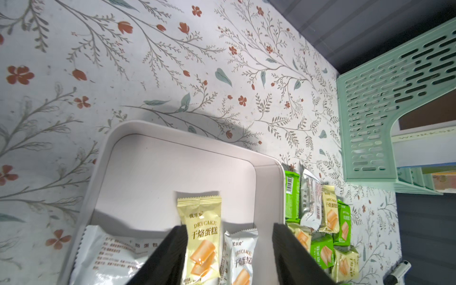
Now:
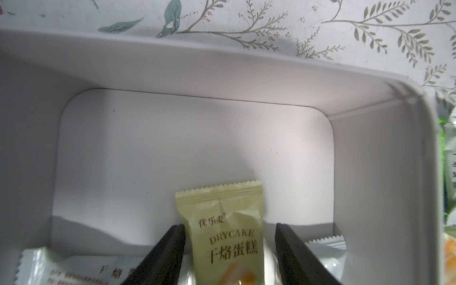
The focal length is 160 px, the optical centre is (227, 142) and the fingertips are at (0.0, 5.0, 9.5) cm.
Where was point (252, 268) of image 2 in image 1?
[213, 242]
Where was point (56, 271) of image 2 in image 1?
[109, 238]
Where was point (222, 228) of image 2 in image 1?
[200, 219]
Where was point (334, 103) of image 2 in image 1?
[256, 161]
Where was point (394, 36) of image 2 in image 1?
[284, 132]
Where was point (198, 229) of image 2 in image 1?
[189, 219]
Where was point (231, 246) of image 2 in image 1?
[204, 229]
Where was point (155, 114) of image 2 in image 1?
[169, 153]
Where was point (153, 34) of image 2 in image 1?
[174, 110]
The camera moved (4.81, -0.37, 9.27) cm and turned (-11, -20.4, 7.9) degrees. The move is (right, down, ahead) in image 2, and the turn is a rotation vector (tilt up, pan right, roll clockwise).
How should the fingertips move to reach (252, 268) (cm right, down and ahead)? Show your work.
Same point in image 1: (213, 242)
Lens distortion: small
Corrected for the turn = (213, 242) rotated by (11, 20.4, -7.9) degrees = (281, 204)
Disparity in y = 204 − 268 = -64 px
Pixels from centre = 204 − 142 = 62 px
Depth = (focal length × move down − pixels from centre × move ahead) / disparity = (160 × (-0.37) − 62 × 9.27) / (-64) = (-59.2 − 574.74) / (-64) = -633.94 / (-64) = 9.9 cm
Right of the camera ≈ 1.6 cm
Down from the camera ≈ 7.3 cm
Offset = (right, down, depth) − fingertips = (1.6, 7.3, 9.9) − (0.0, 5.0, 9.5) = (1.6, 2.3, 0.4) cm
Between the fingers? no
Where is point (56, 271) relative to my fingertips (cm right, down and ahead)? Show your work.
Same point in image 1: (109, 238)
Lens distortion: small
Corrected for the turn = (109, 238) rotated by (11, 20.4, -7.9) degrees = (196, 198)
Disparity in x = 196 − 56 = 140 px
Pixels from centre = 196 − 227 = -31 px
Depth = (focal length × move right − pixels from centre × move ahead) / disparity = (160 × 4.81 − (-31) × 9.27) / 140 = (769.6 − (-287.37)) / 140 = 1056.97 / 140 = 7.5 cm
Right of the camera ≈ -8.0 cm
Down from the camera ≈ 5.6 cm
Offset = (right, down, depth) − fingertips = (-8.0, 5.6, 7.5) − (0.0, 5.0, 9.5) = (-8.0, 0.6, -2.0) cm
Between the fingers? no
